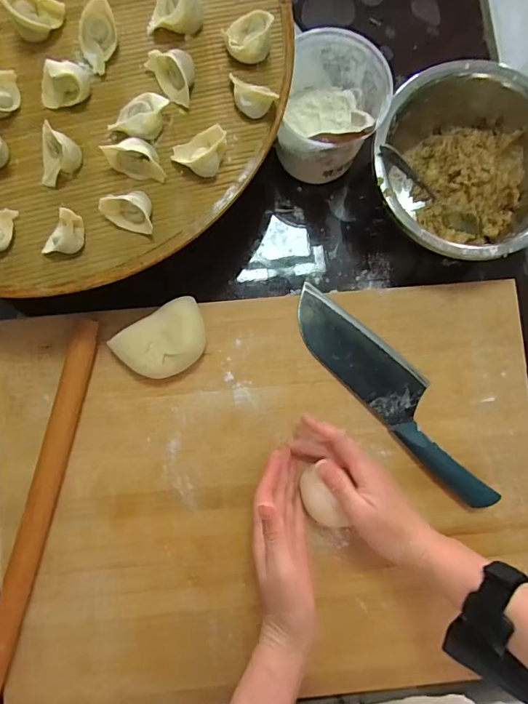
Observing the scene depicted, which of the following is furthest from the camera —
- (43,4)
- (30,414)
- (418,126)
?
(418,126)

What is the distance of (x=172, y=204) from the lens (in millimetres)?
384

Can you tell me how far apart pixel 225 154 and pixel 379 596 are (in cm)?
45.6

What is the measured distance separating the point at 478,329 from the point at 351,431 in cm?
17.6

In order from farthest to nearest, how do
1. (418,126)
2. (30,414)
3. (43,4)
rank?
(418,126) → (30,414) → (43,4)

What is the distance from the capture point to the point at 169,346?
1.441 feet

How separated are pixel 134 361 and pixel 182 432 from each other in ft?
0.294

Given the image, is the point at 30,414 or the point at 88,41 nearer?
the point at 88,41

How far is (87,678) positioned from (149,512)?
172mm

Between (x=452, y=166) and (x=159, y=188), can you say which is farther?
(x=452, y=166)

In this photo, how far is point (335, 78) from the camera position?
0.474 metres

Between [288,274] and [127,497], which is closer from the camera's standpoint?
[127,497]

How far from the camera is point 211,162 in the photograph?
374 millimetres

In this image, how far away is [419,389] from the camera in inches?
18.77

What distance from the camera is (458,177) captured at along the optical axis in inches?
19.35

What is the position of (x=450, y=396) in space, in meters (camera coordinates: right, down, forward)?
(0.205, 0.048, 0.496)

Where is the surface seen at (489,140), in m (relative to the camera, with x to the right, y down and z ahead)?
(0.246, -0.231, 0.492)

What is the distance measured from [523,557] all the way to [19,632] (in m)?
0.524

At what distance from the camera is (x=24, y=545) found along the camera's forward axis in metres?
0.434

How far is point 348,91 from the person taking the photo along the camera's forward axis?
471mm

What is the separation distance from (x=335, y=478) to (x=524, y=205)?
36.2cm

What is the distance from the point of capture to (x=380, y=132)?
1.447 ft

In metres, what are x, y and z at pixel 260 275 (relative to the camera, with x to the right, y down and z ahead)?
(-0.005, -0.087, 0.512)
